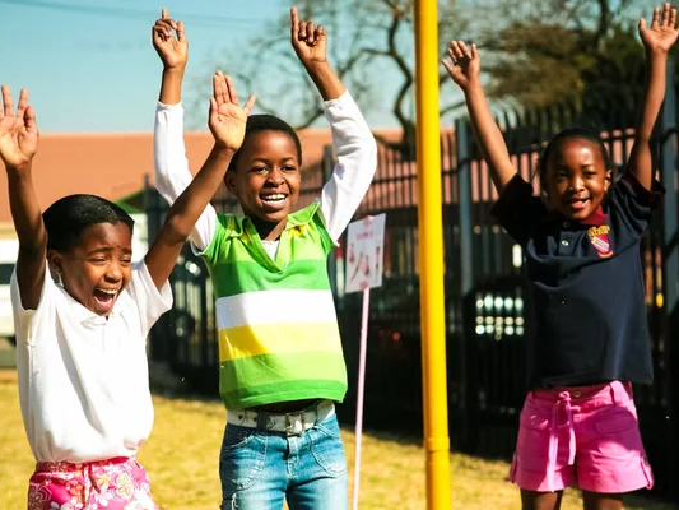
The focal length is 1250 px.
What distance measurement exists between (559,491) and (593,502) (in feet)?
0.36

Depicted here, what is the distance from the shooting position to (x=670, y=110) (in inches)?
288

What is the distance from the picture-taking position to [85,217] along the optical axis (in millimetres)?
3379

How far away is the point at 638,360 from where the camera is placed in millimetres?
4037

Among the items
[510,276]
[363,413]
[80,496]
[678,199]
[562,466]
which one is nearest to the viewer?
[80,496]

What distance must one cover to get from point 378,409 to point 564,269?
7.16 meters

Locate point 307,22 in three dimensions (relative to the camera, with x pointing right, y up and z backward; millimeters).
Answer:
(-98, 718, -3859)

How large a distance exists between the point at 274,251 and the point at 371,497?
14.0ft

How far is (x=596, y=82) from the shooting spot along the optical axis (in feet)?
71.2

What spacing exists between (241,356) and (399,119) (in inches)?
796

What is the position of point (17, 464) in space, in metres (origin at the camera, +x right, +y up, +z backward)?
(-2.49, -1.62, -9.65)

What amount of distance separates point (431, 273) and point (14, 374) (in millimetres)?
16490

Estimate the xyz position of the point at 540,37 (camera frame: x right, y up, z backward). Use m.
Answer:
(3.71, 4.00, -23.04)

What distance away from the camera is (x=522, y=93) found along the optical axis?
24114 millimetres

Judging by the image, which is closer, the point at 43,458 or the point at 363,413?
the point at 43,458

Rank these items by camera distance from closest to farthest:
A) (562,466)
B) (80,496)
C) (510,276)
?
(80,496) < (562,466) < (510,276)

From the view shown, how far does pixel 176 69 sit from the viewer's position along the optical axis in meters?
3.61

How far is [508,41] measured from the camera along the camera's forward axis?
23205mm

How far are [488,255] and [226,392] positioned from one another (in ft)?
19.1

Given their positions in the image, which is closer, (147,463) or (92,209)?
(92,209)

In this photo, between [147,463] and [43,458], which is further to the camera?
[147,463]

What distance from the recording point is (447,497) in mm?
3164

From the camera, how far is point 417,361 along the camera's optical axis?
10.4 m
